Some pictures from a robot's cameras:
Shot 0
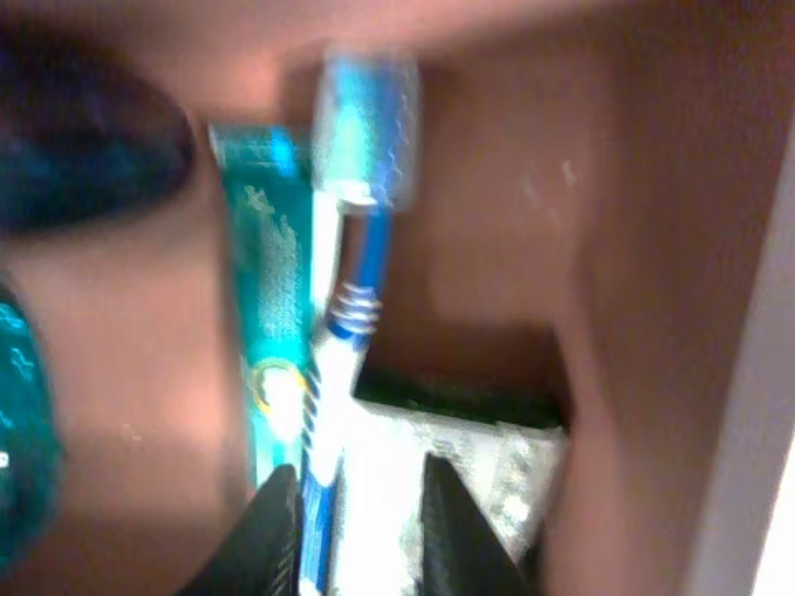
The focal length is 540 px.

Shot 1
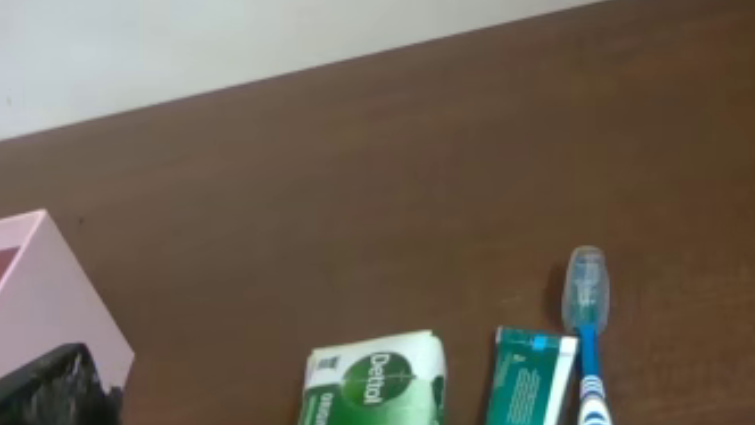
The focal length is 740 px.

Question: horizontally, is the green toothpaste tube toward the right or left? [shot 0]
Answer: Left.

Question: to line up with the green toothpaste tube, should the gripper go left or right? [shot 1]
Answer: Right.

